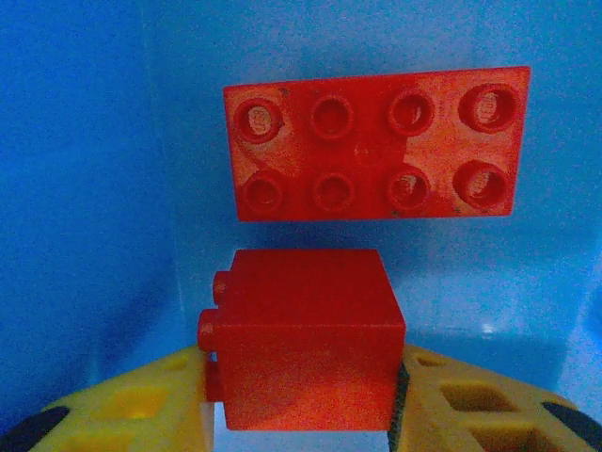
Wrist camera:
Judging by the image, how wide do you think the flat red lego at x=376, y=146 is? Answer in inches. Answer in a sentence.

I'd put it at 1.2 inches.

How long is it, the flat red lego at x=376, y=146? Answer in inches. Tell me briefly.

About 2.5 inches.

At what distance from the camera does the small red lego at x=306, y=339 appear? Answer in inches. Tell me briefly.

Close to 2.9 inches.

